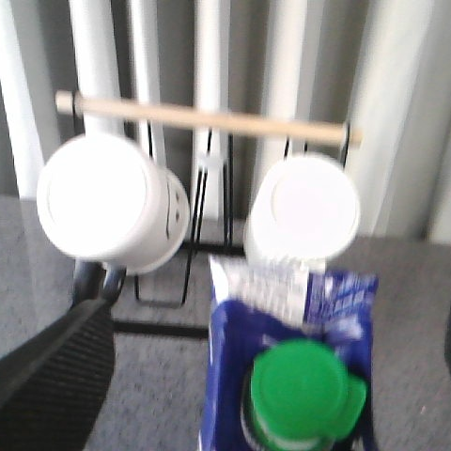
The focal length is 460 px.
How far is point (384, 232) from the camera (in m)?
0.591
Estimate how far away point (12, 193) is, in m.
0.592
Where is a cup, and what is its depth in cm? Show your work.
Location: (114, 209)
Opposite edges: (96, 261), (131, 141)
Size in the image = sqrt((131 - 96)^2 + (261 - 141)^2) = 125 px
Actual size ≈ 8.8 cm
Distance from the camera = focal length * actual size / size in the image = 460 * 8.8 / 125 = 32.4 cm
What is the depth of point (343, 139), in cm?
38.2
